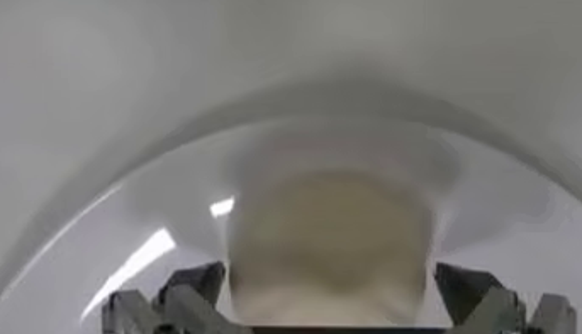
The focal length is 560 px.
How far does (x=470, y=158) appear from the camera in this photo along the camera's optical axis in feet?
0.78

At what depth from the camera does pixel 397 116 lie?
25.4 centimetres

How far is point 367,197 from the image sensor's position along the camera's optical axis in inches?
9.42

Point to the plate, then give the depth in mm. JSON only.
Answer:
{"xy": [80, 287], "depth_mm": 237}

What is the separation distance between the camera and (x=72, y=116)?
257mm

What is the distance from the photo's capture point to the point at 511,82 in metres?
0.26

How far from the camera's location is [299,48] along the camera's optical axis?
0.26m

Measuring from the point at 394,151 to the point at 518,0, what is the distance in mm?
101

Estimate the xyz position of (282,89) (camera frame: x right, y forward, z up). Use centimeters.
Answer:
(-0.4, 25.7, 3.6)

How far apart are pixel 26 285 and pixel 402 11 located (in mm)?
206

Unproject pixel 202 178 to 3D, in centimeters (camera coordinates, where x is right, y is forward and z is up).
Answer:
(-3.7, 23.4, -0.5)

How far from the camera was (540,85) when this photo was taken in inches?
10.10

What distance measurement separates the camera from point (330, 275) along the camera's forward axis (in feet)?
0.80

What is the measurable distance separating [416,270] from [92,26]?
18.6cm

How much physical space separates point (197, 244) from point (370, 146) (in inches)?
3.35
